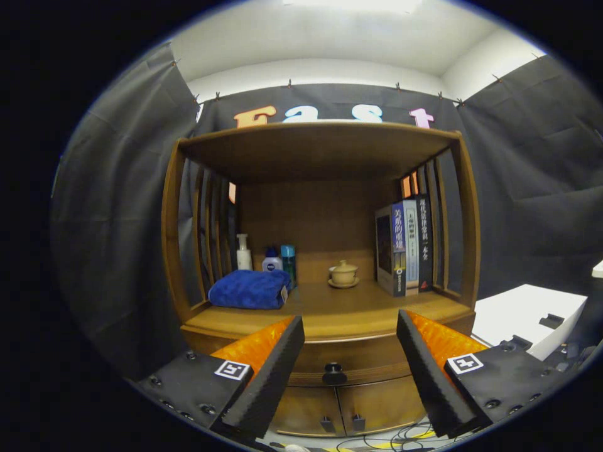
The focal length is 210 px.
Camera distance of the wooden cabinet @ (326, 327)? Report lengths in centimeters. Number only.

31.5

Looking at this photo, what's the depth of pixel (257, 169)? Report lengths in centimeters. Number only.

54.3

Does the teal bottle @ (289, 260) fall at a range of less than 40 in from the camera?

yes

